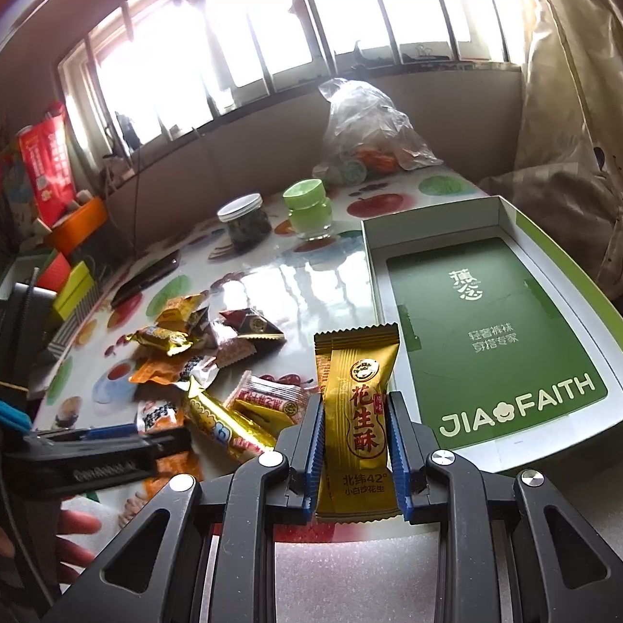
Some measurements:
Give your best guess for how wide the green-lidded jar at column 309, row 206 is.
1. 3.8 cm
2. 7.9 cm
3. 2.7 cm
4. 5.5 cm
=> 4.
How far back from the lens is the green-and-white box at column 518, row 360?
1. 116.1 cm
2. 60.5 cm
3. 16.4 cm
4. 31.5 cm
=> 3.
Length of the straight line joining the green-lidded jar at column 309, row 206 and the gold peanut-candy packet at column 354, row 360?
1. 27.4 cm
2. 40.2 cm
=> 1.
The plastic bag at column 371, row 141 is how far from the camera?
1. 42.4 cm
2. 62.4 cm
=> 1.
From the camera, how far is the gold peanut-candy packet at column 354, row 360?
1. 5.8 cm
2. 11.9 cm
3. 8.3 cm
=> 2.
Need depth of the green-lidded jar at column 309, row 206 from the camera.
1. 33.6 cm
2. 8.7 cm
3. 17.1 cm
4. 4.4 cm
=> 1.
